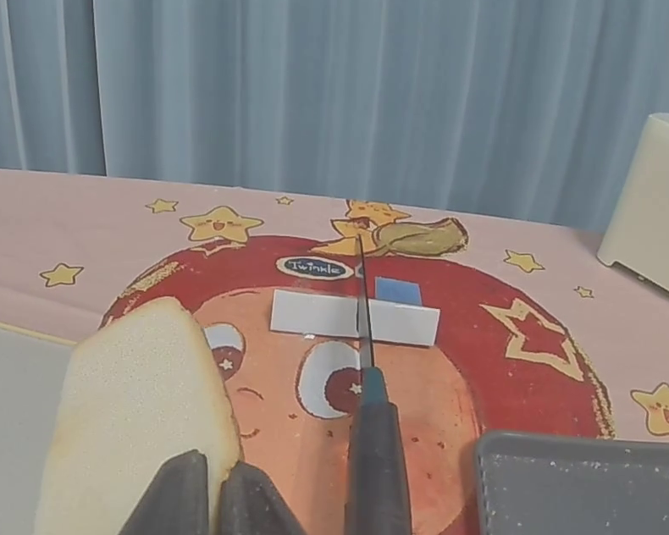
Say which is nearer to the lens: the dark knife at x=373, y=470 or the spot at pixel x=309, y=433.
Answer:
the dark knife at x=373, y=470
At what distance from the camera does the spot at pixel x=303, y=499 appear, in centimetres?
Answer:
20.3 centimetres
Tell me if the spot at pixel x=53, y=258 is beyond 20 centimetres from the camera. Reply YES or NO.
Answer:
YES
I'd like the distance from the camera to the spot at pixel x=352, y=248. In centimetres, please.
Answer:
42.2 centimetres
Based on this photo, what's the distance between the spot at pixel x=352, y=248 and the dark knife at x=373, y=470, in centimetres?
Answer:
27.9 centimetres
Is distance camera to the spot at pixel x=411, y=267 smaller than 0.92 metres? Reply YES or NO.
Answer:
YES
